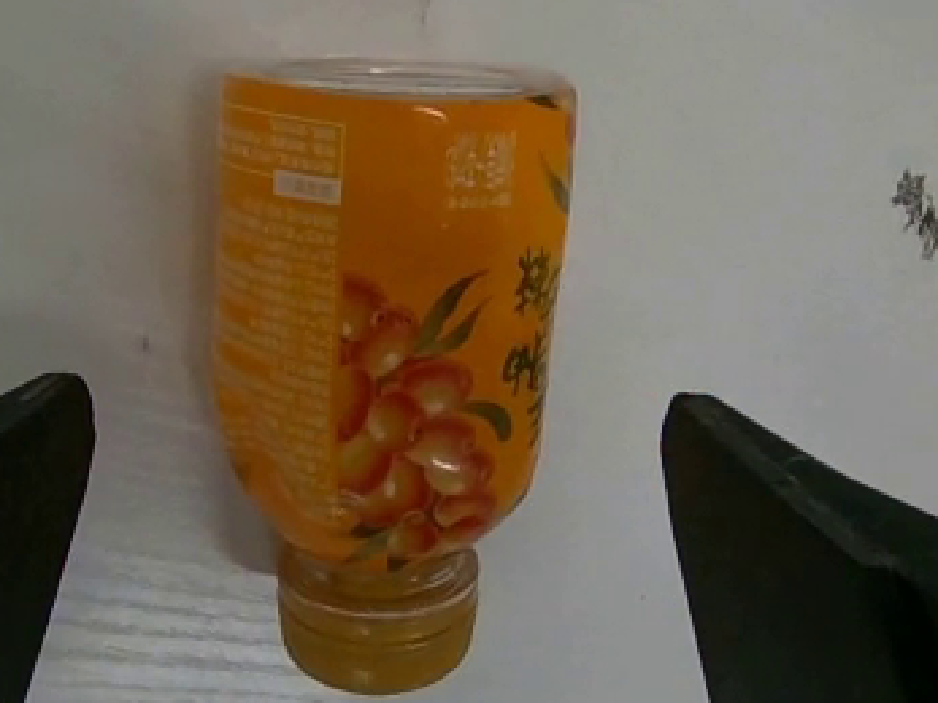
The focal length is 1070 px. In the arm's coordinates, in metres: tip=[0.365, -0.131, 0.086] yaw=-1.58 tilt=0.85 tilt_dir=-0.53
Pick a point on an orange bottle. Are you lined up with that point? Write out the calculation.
Orange bottle: at (390, 347)
Where the gripper would land if lowered straight down: (296, 367)
Offset right in the image ≈ 0.012 m
Offset up in the image ≈ 0.004 m
Image right, in the arm's axes = (cos(yaw), sin(yaw)) = (cos(-1.58), sin(-1.58)) = (-0.009, -1.000)
Image up, in the arm's axes = (-sin(yaw), cos(yaw)) = (1.000, -0.009)
Move = offset right · image right + offset up · image up = 0.012 · (-0.009, -1.000) + 0.004 · (1.000, -0.009) = (0.004, -0.012) m
Goal = tip + move = (0.365, -0.131) + (0.004, -0.012) = (0.369, -0.143) m
Length of the move = √(0.004² + (-0.012)²) = 0.013 m
Lined up (within 0.02 m)? 0.013 < 0.02, so yes
